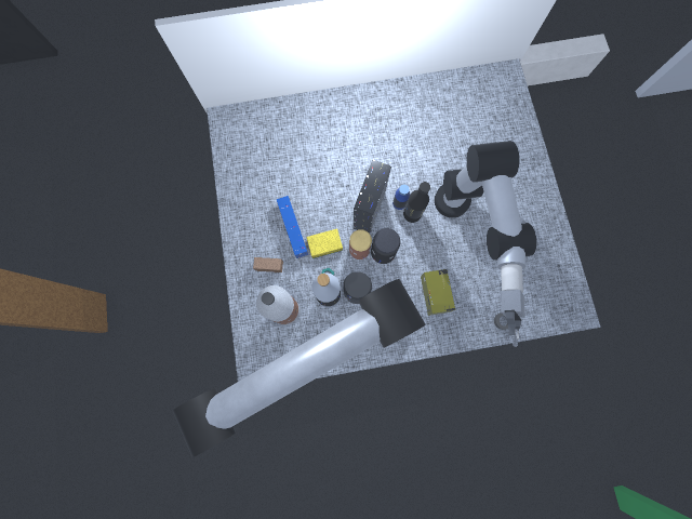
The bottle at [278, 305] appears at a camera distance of 1.04 m.
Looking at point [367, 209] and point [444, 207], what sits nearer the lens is point [367, 209].
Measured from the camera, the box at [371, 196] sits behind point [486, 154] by 0.21 m.
